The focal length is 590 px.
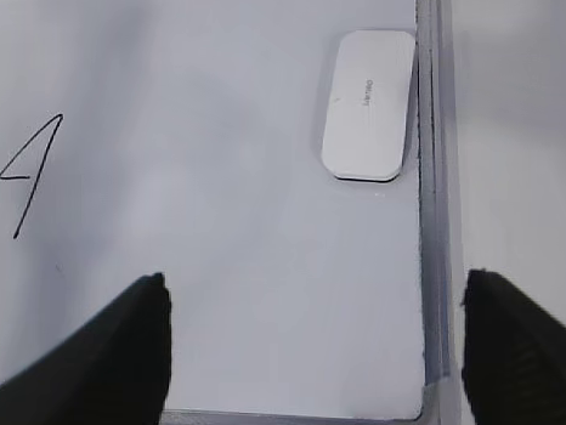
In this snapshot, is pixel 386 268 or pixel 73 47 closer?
pixel 386 268

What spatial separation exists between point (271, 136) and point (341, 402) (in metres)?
0.22

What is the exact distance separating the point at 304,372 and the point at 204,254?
0.398 feet

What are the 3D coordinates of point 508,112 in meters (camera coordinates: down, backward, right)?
(-0.080, -0.462, 0.179)

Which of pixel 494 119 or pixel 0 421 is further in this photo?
pixel 494 119

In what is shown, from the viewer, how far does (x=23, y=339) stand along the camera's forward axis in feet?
1.59

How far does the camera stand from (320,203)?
46.7 cm

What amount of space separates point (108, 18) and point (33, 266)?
0.25m

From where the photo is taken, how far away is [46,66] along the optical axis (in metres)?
0.59

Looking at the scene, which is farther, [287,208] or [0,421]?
[287,208]

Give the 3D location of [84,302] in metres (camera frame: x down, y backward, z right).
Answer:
(0.070, -0.483, -0.155)

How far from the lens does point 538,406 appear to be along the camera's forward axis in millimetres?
86

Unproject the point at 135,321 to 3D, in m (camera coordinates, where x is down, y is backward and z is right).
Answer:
(0.018, -0.103, -0.024)

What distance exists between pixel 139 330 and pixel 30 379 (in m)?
0.02

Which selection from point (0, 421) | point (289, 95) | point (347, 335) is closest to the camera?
point (0, 421)

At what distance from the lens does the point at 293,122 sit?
50.1cm

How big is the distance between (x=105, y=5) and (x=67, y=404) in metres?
0.59

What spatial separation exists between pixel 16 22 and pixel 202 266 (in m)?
0.35

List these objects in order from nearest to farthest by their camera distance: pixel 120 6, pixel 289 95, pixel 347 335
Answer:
pixel 347 335, pixel 289 95, pixel 120 6

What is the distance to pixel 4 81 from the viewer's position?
1.943 ft

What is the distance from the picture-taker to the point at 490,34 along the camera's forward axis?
1.612 feet

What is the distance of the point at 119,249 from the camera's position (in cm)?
49.2

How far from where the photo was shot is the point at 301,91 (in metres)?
0.51
